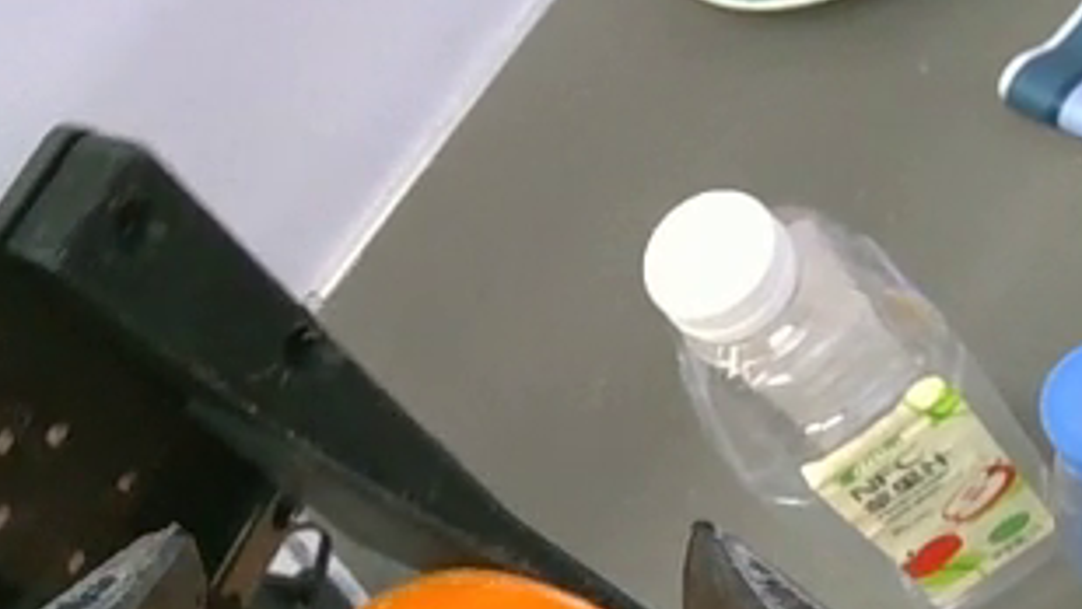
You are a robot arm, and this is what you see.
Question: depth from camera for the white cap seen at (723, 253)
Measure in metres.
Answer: Somewhere near 0.376 m.

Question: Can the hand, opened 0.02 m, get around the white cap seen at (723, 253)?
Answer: Nope

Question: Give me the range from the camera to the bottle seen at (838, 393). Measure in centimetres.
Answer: Around 39.9 cm.

